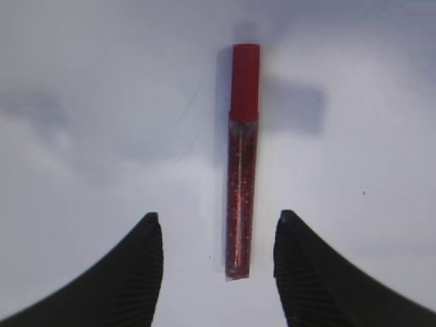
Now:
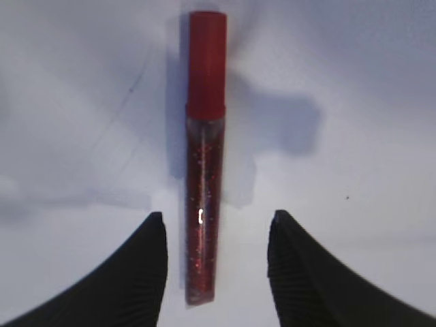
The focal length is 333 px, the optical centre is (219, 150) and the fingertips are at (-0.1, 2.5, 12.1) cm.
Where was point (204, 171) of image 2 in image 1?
[240, 161]
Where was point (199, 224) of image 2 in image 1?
[237, 206]
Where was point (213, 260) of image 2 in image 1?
[248, 238]
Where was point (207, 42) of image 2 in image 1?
[244, 65]
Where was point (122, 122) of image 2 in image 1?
[182, 124]
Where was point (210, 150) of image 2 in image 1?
[245, 145]
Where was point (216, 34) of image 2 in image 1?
[251, 59]
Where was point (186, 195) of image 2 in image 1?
[227, 181]
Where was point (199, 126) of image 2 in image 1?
[238, 126]
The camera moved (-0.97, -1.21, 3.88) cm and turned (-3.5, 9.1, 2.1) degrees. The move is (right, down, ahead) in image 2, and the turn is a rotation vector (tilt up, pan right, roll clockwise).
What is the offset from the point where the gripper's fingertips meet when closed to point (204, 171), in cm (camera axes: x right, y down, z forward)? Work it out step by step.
In image 1: (240, 161)
Lens distortion: small
Corrected for the turn = (240, 161) rotated by (3.5, -9.1, -2.1) degrees = (187, 141)
Parallax in y = 141 - 171 = -30 px
Pixels from centre = 141 - 150 = -9 px
Depth = (focal length * move down - pixels from centre * move ahead) / parallax = (333 * (-1.21) - (-9) * 3.88) / (-30) = (-402.93 - (-34.92)) / (-30) = -368.01 / (-30) = 12.3 cm
Right of the camera = (x - centre x) * depth / focal length = (204 - 219) * 12.3 / 333 = -0.6 cm
Down from the camera = (y - centre y) * depth / focal length = (171 - 150) * 12.3 / 333 = 0.8 cm
From the fingertips = (right, down, depth) - fingertips = (-0.6, 0.8, 12.3) - (-0.1, 2.5, 12.1) = (-0.5, -1.7, 0.2) cm
Between the fingers? maybe
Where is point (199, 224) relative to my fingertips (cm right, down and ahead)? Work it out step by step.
In image 1: (237, 206)
Lens distortion: small
Corrected for the turn = (237, 206) rotated by (3.5, -9.1, -2.1) degrees = (186, 186)
Parallax in y = 186 - 224 = -38 px
Pixels from centre = 186 - 150 = 36 px
Depth = (focal length * move down - pixels from centre * move ahead) / parallax = (333 * (-1.21) - 36 * 3.88) / (-38) = (-402.93 - 139.68) / (-38) = -542.61 / (-38) = 14.3 cm
Right of the camera = (x - centre x) * depth / focal length = (199 - 219) * 14.3 / 333 = -0.9 cm
Down from the camera = (y - centre y) * depth / focal length = (224 - 150) * 14.3 / 333 = 3.2 cm
From the fingertips = (right, down, depth) - fingertips = (-0.9, 3.2, 14.3) - (-0.1, 2.5, 12.1) = (-0.8, 0.7, 2.2) cm
Between the fingers? no
